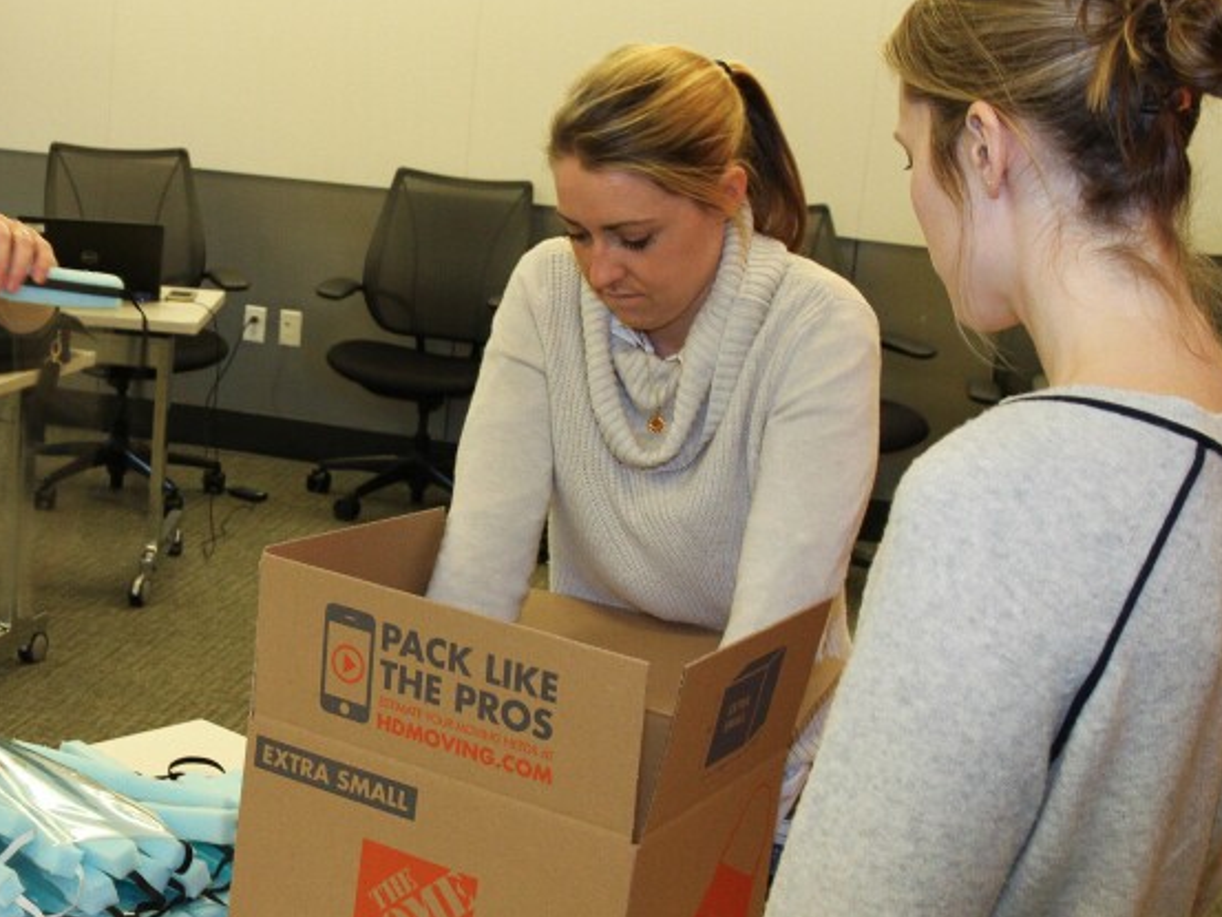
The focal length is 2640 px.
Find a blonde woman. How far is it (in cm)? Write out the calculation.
Position in the image: (668, 370)
Endpoints: (650, 613), (690, 51)
Size in the image = √((690 - 650)² + (613 - 51)²) = 563 px
Physical size ≈ 48.3 cm
Distance = focal length · physical size / size in the image = 2640 · 48.3 / 563 = 226.5 cm
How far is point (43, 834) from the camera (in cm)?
206.7
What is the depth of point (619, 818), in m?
1.810
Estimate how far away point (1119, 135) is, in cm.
159.6
